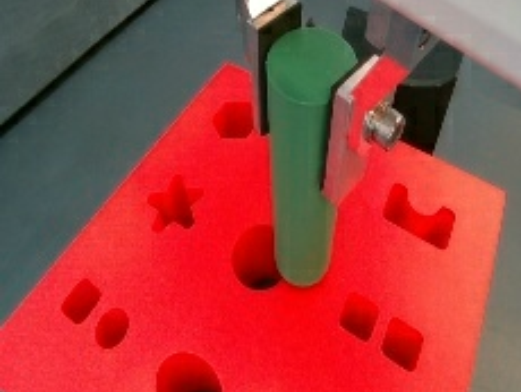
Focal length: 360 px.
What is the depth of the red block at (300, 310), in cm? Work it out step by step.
Physical span ≈ 24.0 cm
Edges: (55, 262), (475, 345)
Apparent span = √((475 - 55)² + (345 - 262)²) = 428 px
Depth = focal length × physical span / apparent span = 360 × 24.0 / 428 = 20.2 cm
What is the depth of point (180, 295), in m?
0.200
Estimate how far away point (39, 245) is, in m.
0.278
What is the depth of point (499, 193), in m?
0.229
